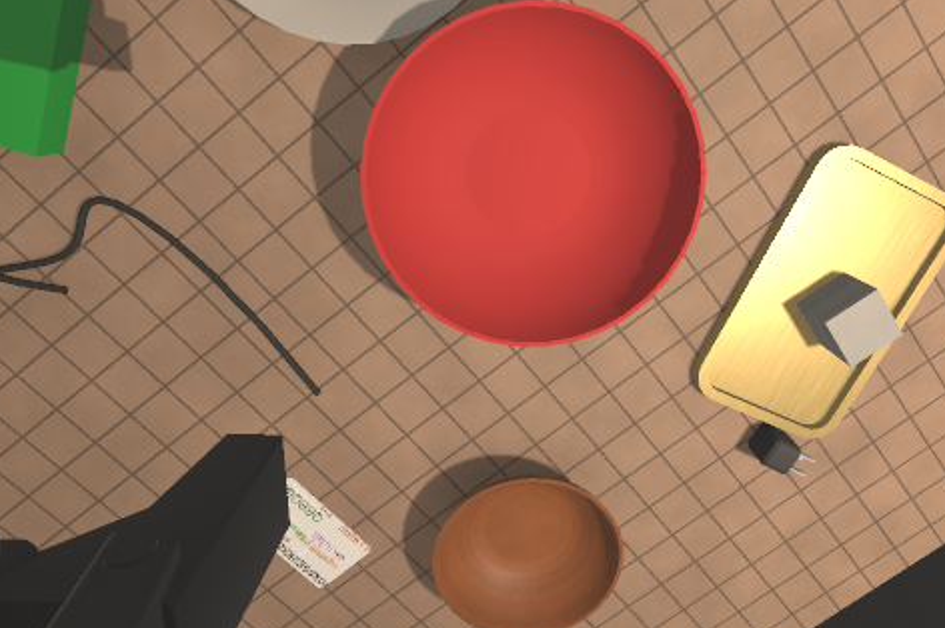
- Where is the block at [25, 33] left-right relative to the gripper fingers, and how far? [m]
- 0.280 m left
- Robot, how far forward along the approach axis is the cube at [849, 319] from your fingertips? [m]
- approx. 0.309 m
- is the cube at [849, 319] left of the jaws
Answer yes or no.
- no
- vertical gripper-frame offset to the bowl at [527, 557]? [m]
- 0.291 m down
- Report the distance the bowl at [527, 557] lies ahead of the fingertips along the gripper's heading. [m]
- approx. 0.338 m
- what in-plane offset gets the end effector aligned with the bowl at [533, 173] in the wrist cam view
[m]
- 0.003 m left / 0.004 m up
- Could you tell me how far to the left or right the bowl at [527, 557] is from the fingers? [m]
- 0.007 m left
